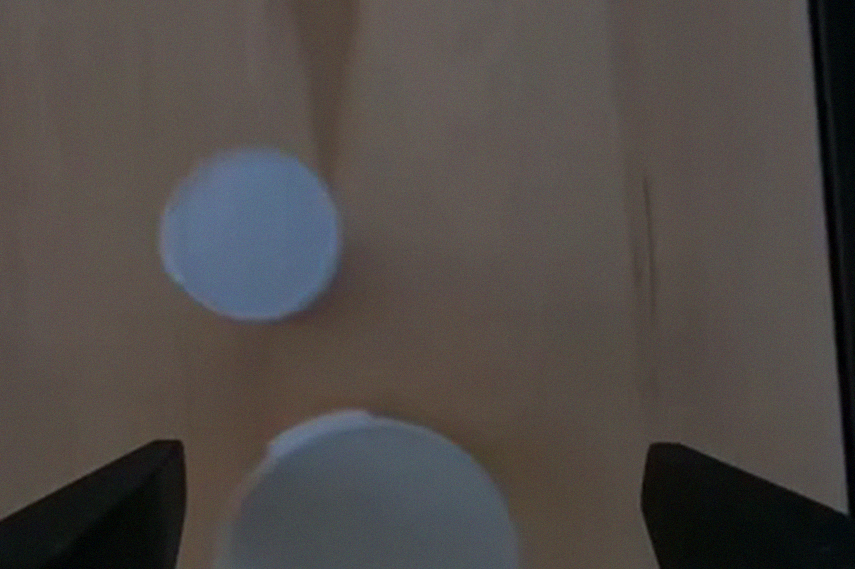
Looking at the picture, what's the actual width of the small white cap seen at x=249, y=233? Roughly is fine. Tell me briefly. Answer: I'd estimate 3 cm.
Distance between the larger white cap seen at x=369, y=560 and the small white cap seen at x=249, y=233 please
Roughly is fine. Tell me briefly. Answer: It's about 6 cm.
